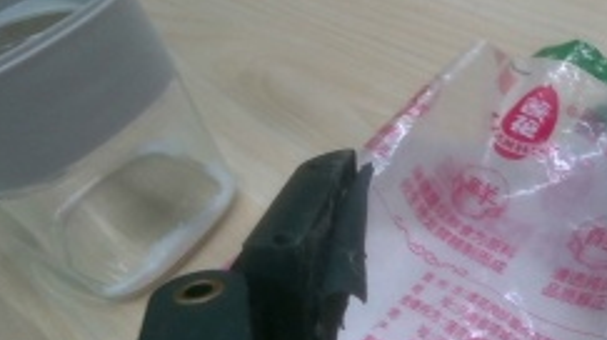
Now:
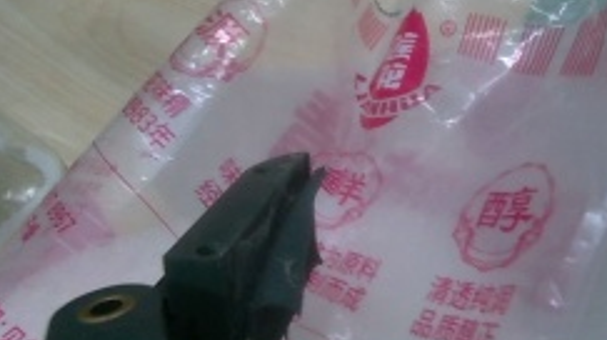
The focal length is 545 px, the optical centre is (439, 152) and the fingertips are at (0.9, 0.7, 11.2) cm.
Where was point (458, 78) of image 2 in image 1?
[570, 146]
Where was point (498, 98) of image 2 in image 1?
[595, 168]
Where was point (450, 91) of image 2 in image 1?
[564, 152]
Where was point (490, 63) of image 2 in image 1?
[591, 143]
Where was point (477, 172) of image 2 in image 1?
[583, 210]
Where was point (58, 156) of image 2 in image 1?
[232, 174]
